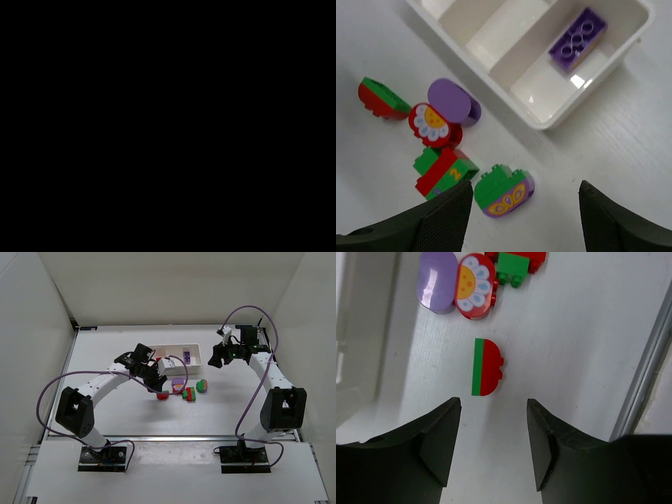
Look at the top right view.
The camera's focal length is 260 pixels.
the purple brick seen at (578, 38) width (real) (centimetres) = 3.6
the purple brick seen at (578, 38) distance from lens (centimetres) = 28.8
